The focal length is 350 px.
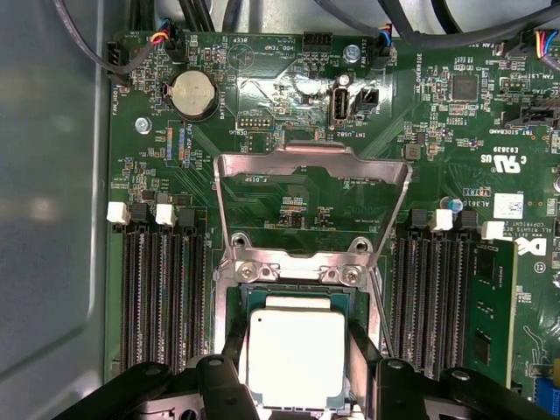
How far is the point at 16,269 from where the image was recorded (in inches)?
4.47

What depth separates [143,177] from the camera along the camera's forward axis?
0.163m

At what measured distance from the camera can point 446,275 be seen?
0.513ft

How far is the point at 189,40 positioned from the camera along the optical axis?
0.160 metres

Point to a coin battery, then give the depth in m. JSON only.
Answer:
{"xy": [195, 95], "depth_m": 0.155}

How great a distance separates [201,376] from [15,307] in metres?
0.068

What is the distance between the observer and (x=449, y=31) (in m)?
0.163

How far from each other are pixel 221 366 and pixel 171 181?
0.090m

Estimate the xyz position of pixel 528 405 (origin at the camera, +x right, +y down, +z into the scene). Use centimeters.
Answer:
(6.3, 4.8, 8.7)

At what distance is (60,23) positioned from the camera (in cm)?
13.1

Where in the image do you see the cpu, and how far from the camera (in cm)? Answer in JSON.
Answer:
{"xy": [295, 359], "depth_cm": 15.2}

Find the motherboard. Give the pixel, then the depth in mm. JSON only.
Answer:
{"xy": [455, 131], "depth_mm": 159}

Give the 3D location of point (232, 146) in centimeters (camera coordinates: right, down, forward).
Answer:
(-2.1, -3.3, 16.1)

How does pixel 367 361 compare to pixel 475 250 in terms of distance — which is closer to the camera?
pixel 367 361

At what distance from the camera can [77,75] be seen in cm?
14.2

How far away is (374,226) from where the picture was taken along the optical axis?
161 mm

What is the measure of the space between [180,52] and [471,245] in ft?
0.512

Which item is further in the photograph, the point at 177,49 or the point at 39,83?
the point at 177,49

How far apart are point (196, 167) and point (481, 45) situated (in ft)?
0.469

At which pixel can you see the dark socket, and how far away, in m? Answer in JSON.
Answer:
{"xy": [290, 288], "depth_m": 0.159}
